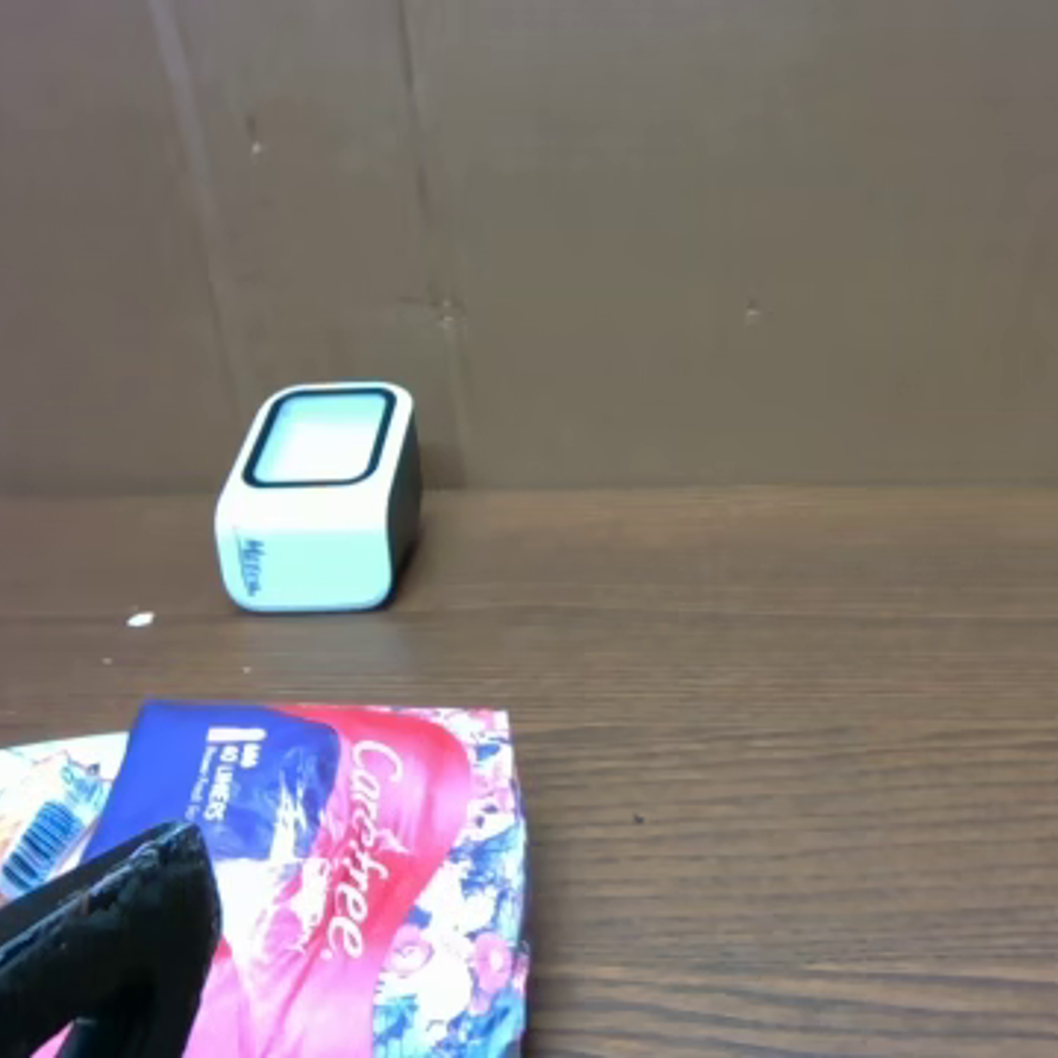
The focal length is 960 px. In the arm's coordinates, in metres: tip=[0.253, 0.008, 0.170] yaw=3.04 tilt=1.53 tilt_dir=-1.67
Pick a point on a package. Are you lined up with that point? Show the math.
Package: pixel (348, 803)
Spot straight below the gripper: below the picture
Gap right in the picture ≈ -0.096 m
Gap up in the picture ≈ 0.138 m
Picture right, in the arm's axes = (cos(yaw), sin(yaw)) = (cos(3.04), sin(3.04)) = (-0.995, 0.101)
Picture up, in the arm's axes = (-sin(yaw), cos(yaw)) = (-0.101, -0.995)
Move = gap right × picture right + gap up × picture up = -0.096 × (-0.995, 0.101) + 0.138 × (-0.101, -0.995) = (0.082, -0.147) m
New position = tip + move = (0.253, 0.008) + (0.082, -0.147) = (0.335, -0.139) m
Length of the move = √(0.082² + (-0.147)²) = 0.168 m
Lined up (within 0.02 m)? 0.168 ≥ 0.02, so no
